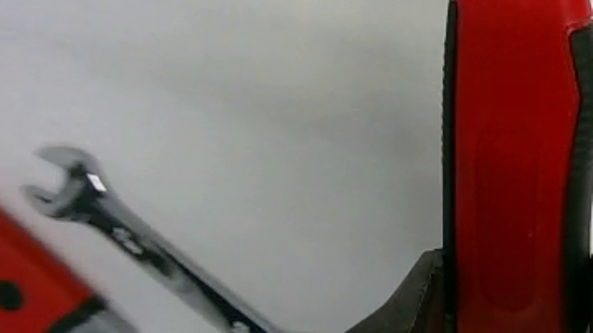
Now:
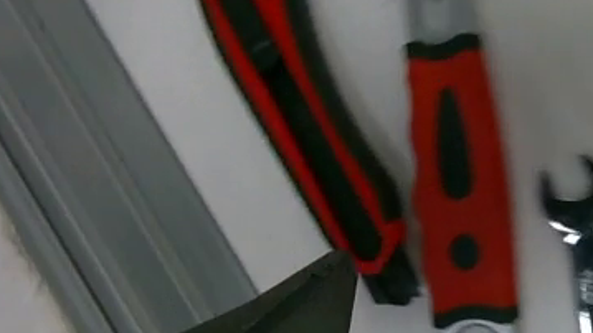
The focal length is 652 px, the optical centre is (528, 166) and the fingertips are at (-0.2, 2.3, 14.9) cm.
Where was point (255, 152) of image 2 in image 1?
out of view
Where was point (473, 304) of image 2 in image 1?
[50, 325]
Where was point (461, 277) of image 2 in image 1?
[22, 313]
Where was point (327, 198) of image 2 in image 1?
out of view
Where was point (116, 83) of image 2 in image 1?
out of view
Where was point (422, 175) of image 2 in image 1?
out of view
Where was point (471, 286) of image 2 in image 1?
[37, 312]
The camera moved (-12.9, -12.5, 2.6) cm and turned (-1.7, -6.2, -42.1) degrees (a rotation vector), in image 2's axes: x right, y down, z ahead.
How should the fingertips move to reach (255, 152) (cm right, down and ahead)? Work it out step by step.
Match in image 1: out of view, so can't triangulate
Depth ≈ 26.0 cm
Right of the camera = (x − centre x) × depth / focal length = (255 − 528) × 26.0 / 652 = -10.9 cm
Down from the camera = (y − centre y) × depth / focal length = (152 − 166) × 26.0 / 652 = -0.6 cm
From the fingertips = (right, down, depth) − fingertips = (-10.9, -0.6, 26.0) − (-0.2, 2.3, 14.9) = (-10.7, -2.9, 11.1) cm
Between the fingers? no
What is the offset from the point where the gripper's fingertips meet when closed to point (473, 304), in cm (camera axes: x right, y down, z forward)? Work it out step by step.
Match in image 1: (50, 325)
Lens distortion: small
Without the rotation = (50, 325) rotated by (1.7, 6.2, 42.1) degrees = (168, -16)
Shift in y = -16 − 304 = -320 px
Pixels from centre = -16 − 166 = -182 px
Depth = (focal length × move down − pixels from centre × move ahead) / shift = (652 × (-12.5) − (-182) × 2.6) / (-320) = (-8150 − (-473.2)) / (-320) = -7676.8 / (-320) = 24.0 cm
Right of the camera = (x − centre x) × depth / focal length = (473 − 528) × 24.0 / 652 = -2.0 cm
Down from the camera = (y − centre y) × depth / focal length = (304 − 166) × 24.0 / 652 = 5.1 cm
From the fingertips = (right, down, depth) − fingertips = (-2.0, 5.1, 24.0) − (-0.2, 2.3, 14.9) = (-1.8, 2.8, 9.1) cm
Between the fingers? no
